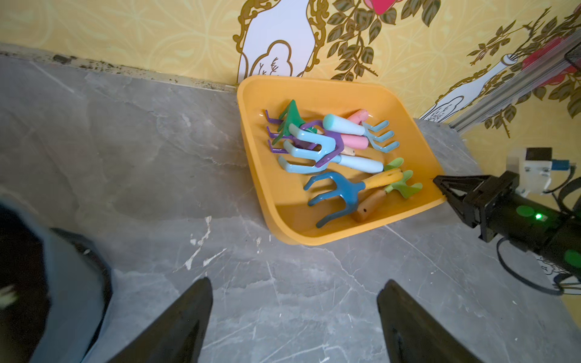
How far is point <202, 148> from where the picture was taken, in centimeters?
30.0 centimeters
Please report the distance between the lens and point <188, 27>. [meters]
0.304 meters
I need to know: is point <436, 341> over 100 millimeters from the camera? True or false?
false
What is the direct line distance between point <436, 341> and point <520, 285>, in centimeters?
59.4 centimeters
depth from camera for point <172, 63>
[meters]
0.342 meters
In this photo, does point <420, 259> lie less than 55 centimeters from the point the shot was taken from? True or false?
true
